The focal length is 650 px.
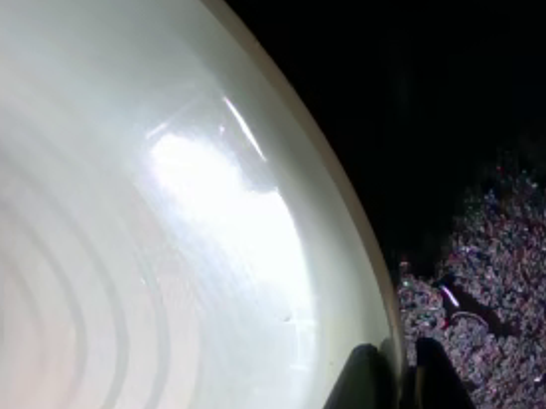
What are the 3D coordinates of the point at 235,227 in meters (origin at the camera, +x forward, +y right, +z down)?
(0.105, -0.005, 0.003)

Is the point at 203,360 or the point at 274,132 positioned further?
the point at 203,360

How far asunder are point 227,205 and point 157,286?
0.070 ft

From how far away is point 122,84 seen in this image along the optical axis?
0.095 metres

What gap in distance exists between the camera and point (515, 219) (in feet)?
0.317

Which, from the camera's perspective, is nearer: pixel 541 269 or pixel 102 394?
pixel 541 269

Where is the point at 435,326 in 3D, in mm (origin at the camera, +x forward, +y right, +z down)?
(110, 28, 21)

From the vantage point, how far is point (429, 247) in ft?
0.334

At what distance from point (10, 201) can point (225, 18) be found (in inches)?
1.85

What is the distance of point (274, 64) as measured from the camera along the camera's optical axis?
90 millimetres

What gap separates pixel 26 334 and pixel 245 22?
72mm

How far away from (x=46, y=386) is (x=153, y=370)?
0.072 feet

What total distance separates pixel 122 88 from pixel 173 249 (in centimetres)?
2.8

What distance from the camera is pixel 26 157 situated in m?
0.104

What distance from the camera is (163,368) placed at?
0.124 meters

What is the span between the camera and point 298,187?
0.324 ft

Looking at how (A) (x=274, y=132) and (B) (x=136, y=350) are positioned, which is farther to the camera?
(B) (x=136, y=350)

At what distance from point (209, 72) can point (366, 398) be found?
0.157ft

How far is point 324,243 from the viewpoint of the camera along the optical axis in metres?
0.103

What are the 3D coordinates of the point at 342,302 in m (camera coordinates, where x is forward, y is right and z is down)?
(0.108, 0.012, 0.016)

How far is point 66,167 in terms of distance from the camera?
0.104 metres
